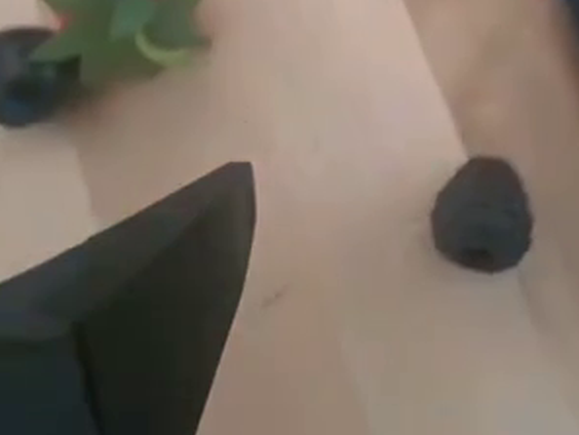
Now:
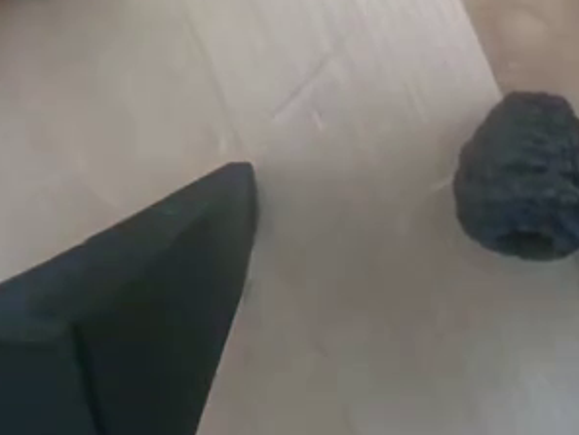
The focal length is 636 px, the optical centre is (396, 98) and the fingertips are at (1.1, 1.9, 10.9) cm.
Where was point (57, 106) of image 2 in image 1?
[161, 157]
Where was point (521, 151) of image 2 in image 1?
[478, 193]
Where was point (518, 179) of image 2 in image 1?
[475, 212]
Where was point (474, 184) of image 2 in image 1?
[445, 215]
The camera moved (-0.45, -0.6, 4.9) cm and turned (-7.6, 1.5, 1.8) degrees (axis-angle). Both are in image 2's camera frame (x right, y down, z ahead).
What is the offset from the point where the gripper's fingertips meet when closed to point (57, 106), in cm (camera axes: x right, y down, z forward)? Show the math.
Match in image 1: (161, 157)
Lens distortion: small
Corrected for the turn = (161, 157) rotated by (7.6, -1.5, -1.8) degrees = (144, 80)
Shift in x = 144 - 57 = 87 px
Pixels from centre = 144 - 396 = -252 px
Depth = (focal length * move right - pixels from centre * move ahead) / shift = (636 * (-0.45) - (-252) * 4.9) / 87 = (-286.2 - (-1234.8)) / 87 = 948.6 / 87 = 10.9 cm
Right of the camera = (x - centre x) * depth / focal length = (57 - 396) * 10.9 / 636 = -5.8 cm
Down from the camera = (y - centre y) * depth / focal length = (106 - 98) * 10.9 / 636 = 0.1 cm
From the fingertips = (right, down, depth) - fingertips = (-5.8, 0.1, 10.9) - (1.1, 1.9, 10.9) = (-6.9, -1.8, 0.0) cm
Would closing now pinch that exact spot? no
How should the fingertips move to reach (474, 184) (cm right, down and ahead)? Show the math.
Match in image 1: (445, 215)
Lens distortion: small
Corrected for the turn = (445, 215) rotated by (7.6, -1.5, -1.8) degrees = (430, 128)
Shift in y = 128 - 184 = -56 px
Pixels from centre = 128 - 98 = 30 px
Depth = (focal length * move down - pixels from centre * move ahead) / shift = (636 * (-0.6) - 30 * 4.9) / (-56) = (-381.6 - 147) / (-56) = -528.6 / (-56) = 9.4 cm
Right of the camera = (x - centre x) * depth / focal length = (474 - 396) * 9.4 / 636 = 1.2 cm
Down from the camera = (y - centre y) * depth / focal length = (184 - 98) * 9.4 / 636 = 1.3 cm
From the fingertips = (right, down, depth) - fingertips = (1.2, 1.3, 9.4) - (1.1, 1.9, 10.9) = (0.1, -0.6, -1.5) cm
Would closing now pinch that exact spot? maybe
